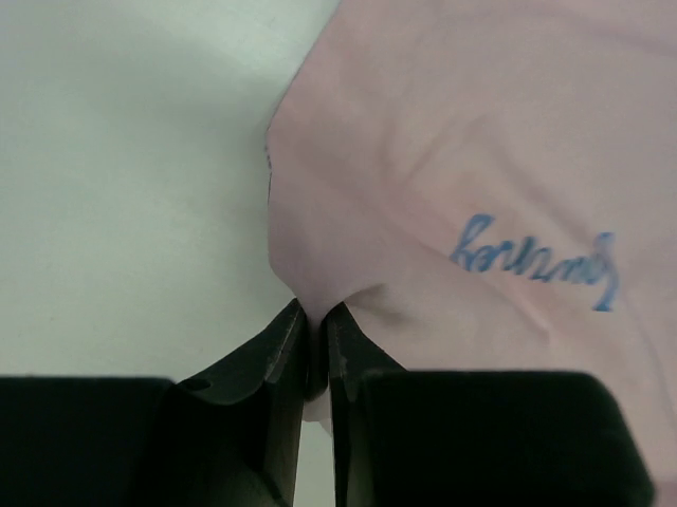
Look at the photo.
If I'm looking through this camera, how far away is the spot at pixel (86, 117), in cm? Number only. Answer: 20.0
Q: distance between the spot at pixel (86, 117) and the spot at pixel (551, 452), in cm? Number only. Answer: 23.4
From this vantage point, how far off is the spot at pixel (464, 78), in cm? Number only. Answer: 20.4
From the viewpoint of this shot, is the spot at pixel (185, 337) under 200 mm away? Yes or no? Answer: no
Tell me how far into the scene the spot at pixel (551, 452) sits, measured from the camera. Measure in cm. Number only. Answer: 3.0
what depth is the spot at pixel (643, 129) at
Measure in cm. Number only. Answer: 22.1
